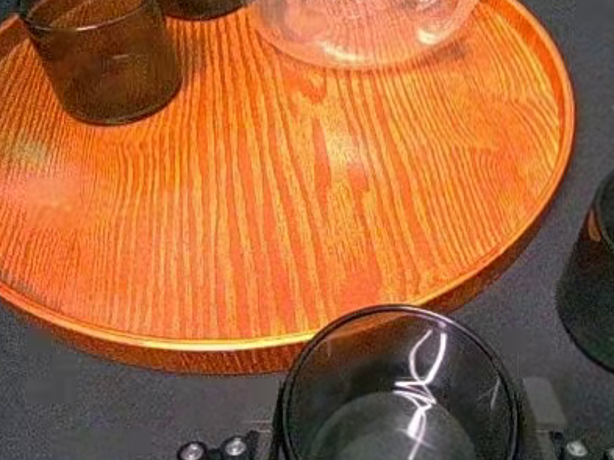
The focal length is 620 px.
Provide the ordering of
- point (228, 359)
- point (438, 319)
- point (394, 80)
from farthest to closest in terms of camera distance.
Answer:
point (394, 80) → point (228, 359) → point (438, 319)

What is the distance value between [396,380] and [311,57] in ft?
0.677

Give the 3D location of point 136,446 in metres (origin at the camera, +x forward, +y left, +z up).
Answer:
(0.228, 0.060, -0.077)

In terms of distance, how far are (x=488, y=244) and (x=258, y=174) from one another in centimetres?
11.7

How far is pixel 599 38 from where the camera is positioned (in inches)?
13.93

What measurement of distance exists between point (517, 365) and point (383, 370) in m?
0.065

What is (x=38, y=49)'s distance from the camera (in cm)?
31.4

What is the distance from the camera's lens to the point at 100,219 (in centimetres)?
29.6

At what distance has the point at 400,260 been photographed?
0.265m

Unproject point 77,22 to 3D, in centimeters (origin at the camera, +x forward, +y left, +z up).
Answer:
(35.0, 12.5, 11.4)

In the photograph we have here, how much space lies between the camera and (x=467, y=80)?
1.107 feet

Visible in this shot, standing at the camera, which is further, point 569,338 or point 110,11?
point 110,11

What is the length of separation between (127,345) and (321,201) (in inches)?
4.22

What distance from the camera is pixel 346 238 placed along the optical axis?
0.275 meters

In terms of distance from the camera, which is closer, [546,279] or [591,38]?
[546,279]

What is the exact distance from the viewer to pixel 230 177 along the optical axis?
1.008 ft

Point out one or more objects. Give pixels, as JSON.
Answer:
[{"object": "glass", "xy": [400, 423]}]

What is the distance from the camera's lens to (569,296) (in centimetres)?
23.1
